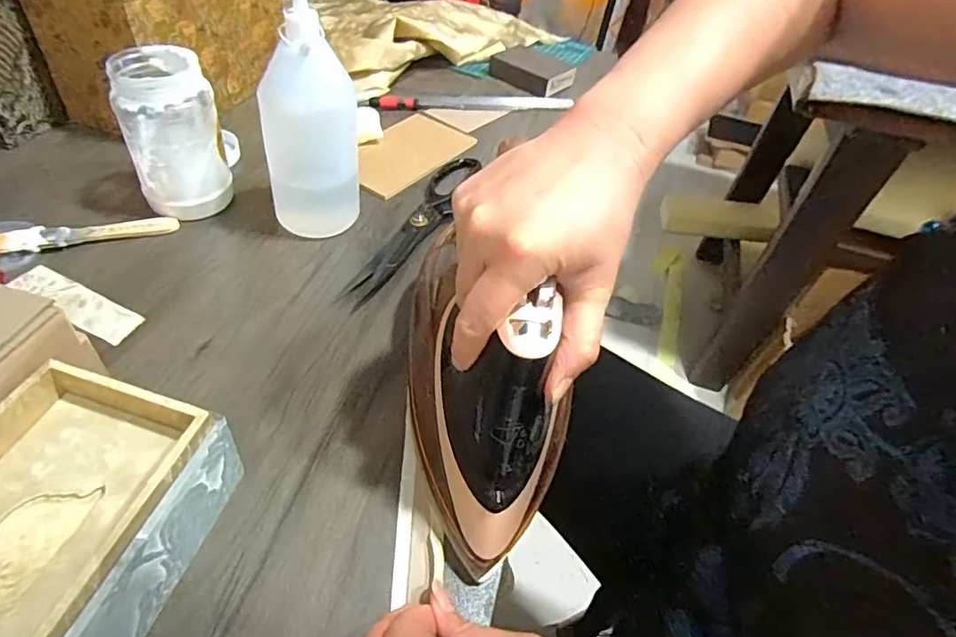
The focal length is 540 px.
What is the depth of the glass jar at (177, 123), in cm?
46.7
